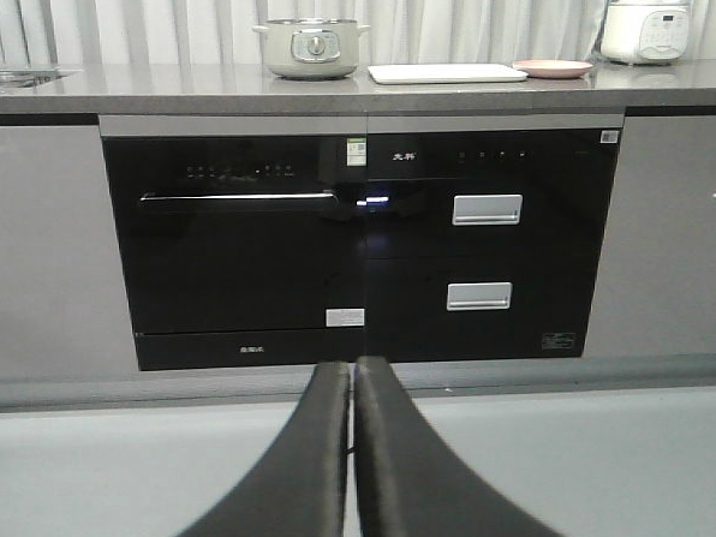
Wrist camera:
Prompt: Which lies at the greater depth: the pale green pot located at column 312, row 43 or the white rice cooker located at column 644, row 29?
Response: the white rice cooker

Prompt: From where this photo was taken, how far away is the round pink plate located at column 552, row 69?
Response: 1.45 m

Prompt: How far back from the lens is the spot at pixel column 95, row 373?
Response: 1.55 m

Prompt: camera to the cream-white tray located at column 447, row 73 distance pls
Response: 1.51 m

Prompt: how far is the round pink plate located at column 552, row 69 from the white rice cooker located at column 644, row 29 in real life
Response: 0.44 m

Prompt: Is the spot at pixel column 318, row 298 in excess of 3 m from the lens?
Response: no

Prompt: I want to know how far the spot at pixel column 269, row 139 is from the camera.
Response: 1.32 m

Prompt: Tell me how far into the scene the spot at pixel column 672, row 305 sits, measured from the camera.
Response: 1.59 m

